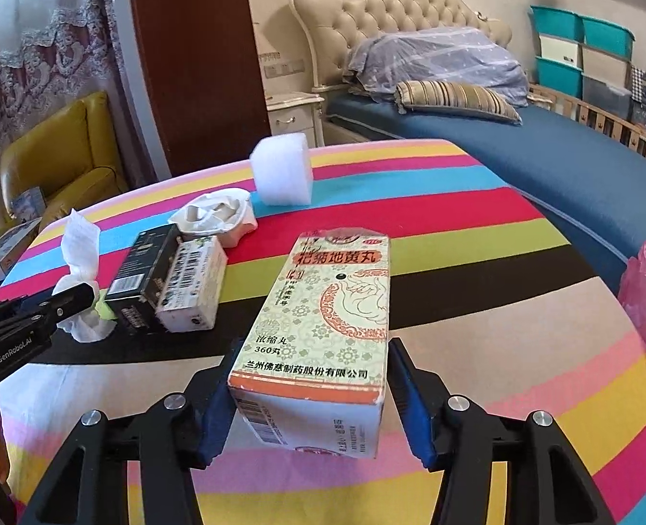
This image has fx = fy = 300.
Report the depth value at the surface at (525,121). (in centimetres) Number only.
110.7
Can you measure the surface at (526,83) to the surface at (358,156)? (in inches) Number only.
84.3
